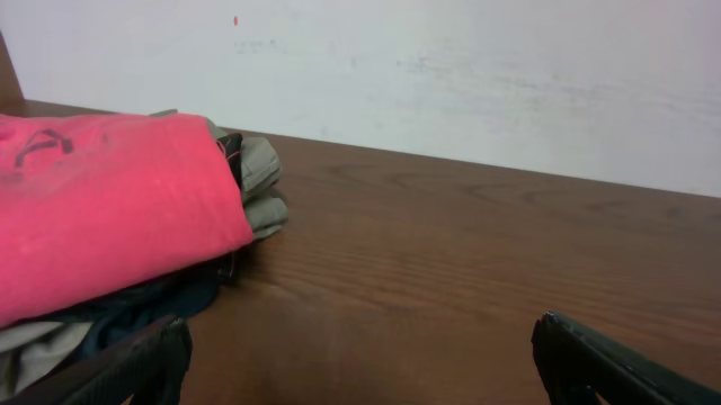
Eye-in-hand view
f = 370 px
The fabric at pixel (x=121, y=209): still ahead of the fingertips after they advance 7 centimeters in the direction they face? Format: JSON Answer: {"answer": true}
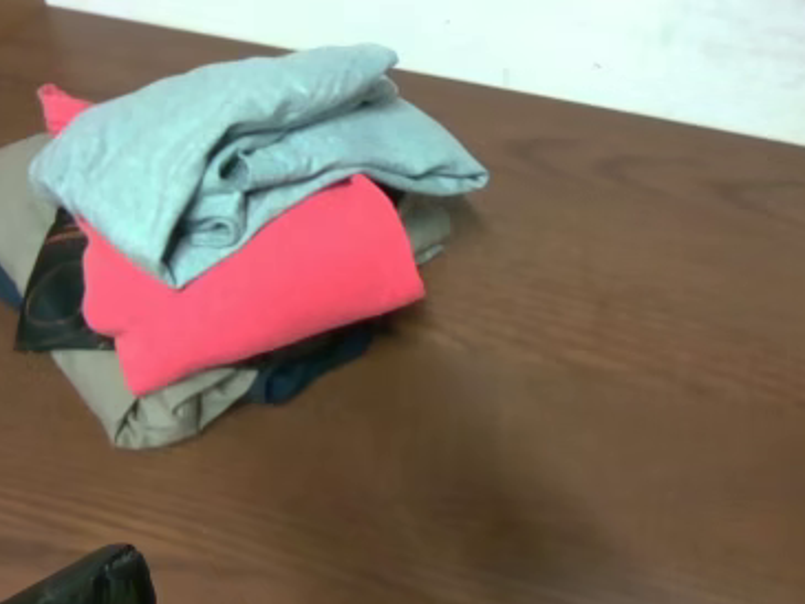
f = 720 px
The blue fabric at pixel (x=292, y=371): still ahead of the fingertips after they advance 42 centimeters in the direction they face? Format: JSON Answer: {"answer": false}
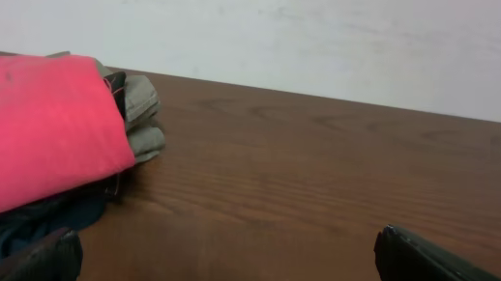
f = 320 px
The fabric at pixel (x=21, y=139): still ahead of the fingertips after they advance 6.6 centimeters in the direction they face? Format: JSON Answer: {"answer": true}
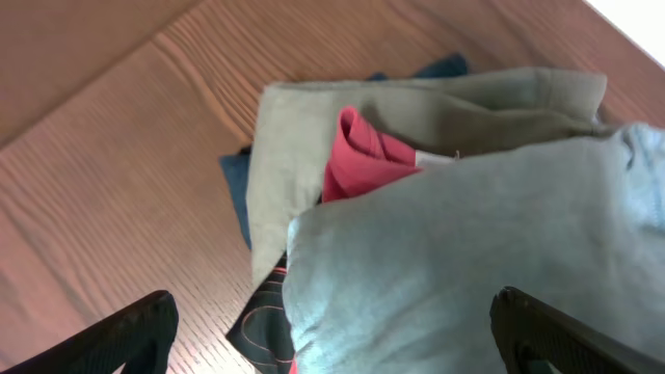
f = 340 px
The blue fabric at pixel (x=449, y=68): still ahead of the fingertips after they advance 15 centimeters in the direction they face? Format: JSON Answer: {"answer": true}
